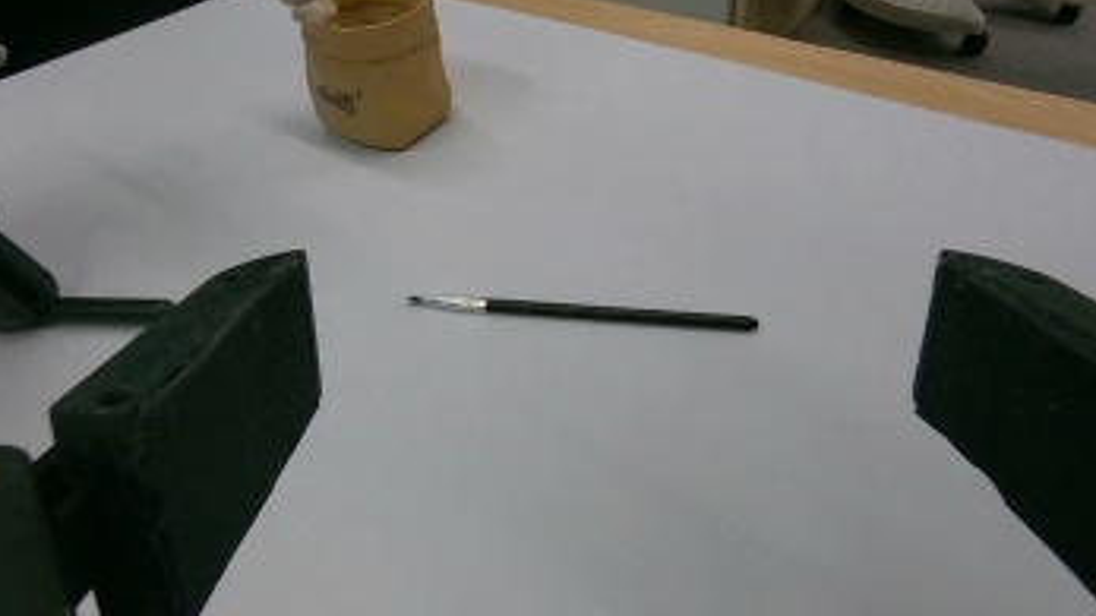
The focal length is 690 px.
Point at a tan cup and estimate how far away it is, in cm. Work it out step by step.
Pixel: (377, 77)
Edge pixels: (307, 79), (440, 52)
Span in pixels = sqrt((440 - 307)**2 + (79 - 52)**2) = 136 px
Physical span ~ 7.7 cm
Depth = focal length * physical span / span in pixels = 690 * 7.7 / 136 = 39.1 cm
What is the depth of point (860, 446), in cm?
23.7
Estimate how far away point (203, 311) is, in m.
0.075
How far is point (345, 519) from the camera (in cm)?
22.9
